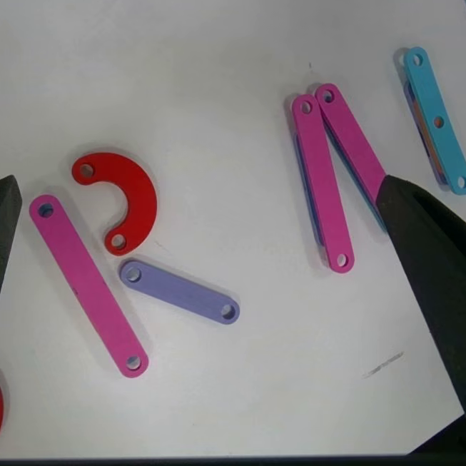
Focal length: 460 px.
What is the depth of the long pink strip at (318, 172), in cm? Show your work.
Physical span ≈ 13.0 cm
Opposite edges: (301, 95), (342, 272)
Apparent span = √((342 - 301)² + (272 - 95)²) = 182 px
Distance = focal length · physical span / apparent span = 460 · 13.0 / 182 = 32.9 cm
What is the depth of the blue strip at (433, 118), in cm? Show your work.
Physical span ≈ 11.8 cm
Opposite edges: (408, 50), (461, 194)
Apparent span = √((461 - 408)² + (194 - 50)²) = 153 px
Distance = focal length · physical span / apparent span = 460 · 11.8 / 153 = 35.5 cm
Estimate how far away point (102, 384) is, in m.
0.30
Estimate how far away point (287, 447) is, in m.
0.33
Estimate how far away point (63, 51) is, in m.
0.30
